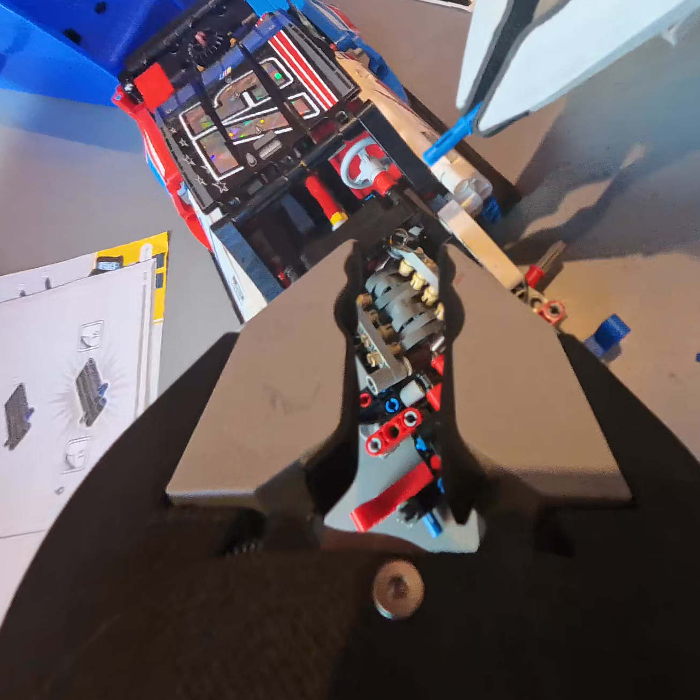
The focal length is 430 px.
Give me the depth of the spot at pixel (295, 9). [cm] 19.2
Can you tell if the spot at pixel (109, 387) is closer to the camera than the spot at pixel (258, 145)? no
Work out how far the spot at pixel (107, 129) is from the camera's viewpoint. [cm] 30.5
